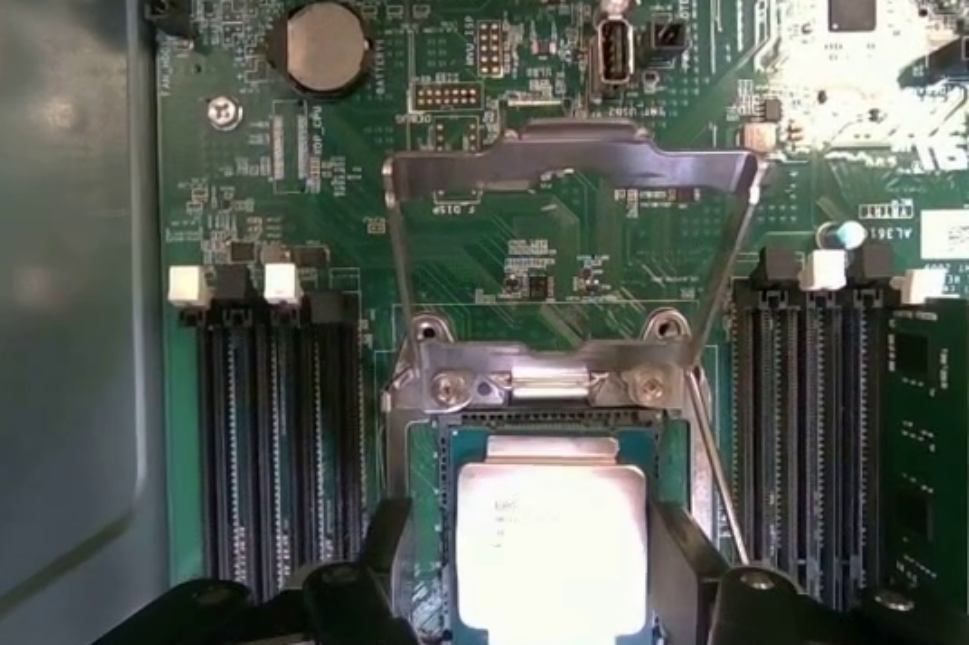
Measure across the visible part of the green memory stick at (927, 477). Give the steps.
Actual size ≈ 5.7 cm
Edge pixels: (927, 304), (927, 579)
Size in pixels = 579 − 304 = 275 px
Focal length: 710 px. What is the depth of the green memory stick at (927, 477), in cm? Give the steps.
Distance from the camera = focal length × actual size ÷ size in pixels = 710 × 5.7 ÷ 275 = 14.7 cm
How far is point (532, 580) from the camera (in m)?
0.160
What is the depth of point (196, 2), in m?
0.166
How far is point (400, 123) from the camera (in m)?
0.166
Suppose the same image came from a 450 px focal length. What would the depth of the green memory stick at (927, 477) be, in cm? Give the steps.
Distance from the camera = focal length × actual size ÷ size in pixels = 450 × 5.7 ÷ 275 = 9.3 cm
